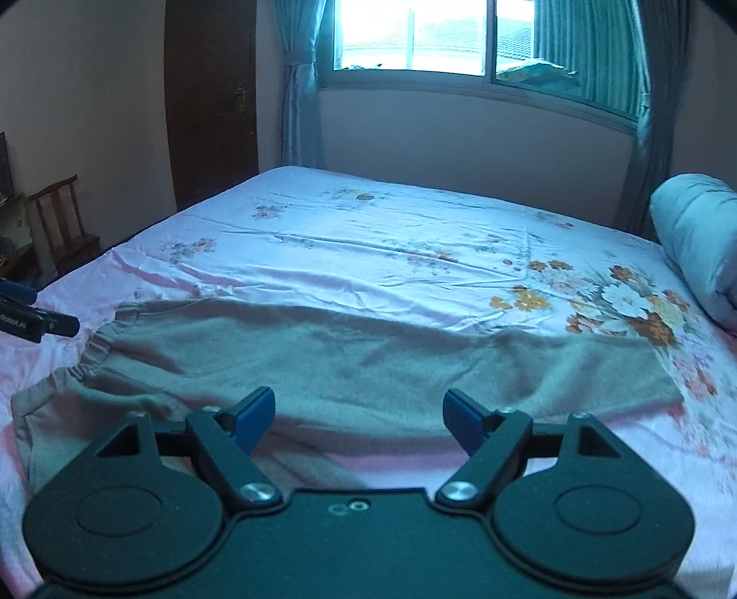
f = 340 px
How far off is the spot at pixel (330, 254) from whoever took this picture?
660 millimeters
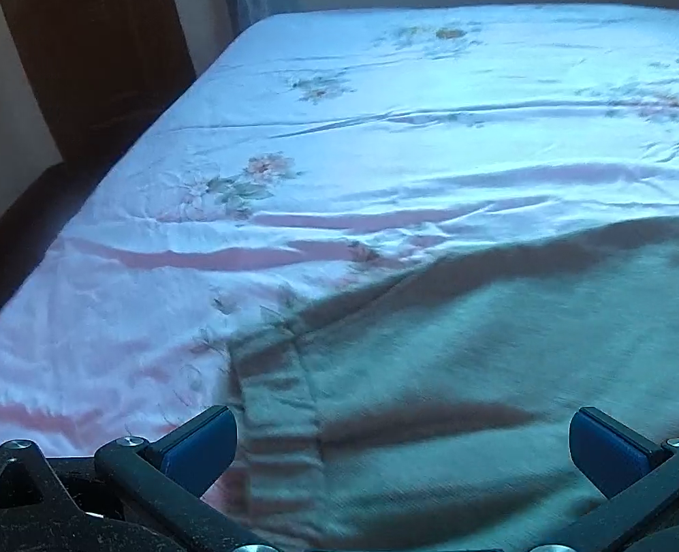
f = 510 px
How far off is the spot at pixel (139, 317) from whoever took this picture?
426 millimeters
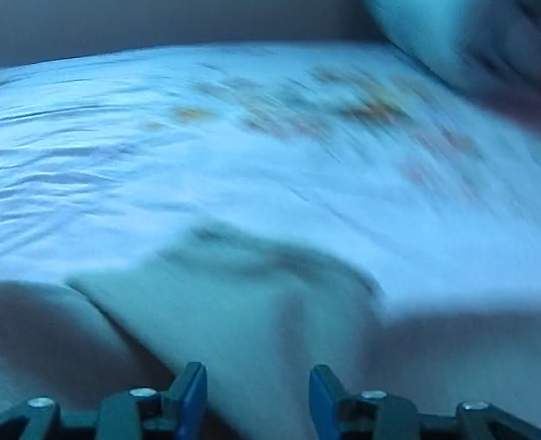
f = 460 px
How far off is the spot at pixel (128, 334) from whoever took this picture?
252 millimeters
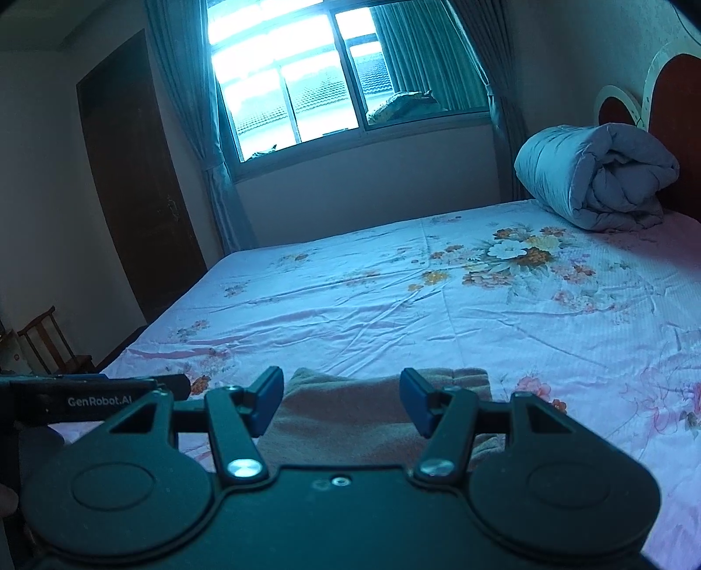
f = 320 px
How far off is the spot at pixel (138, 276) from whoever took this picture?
2263 millimeters
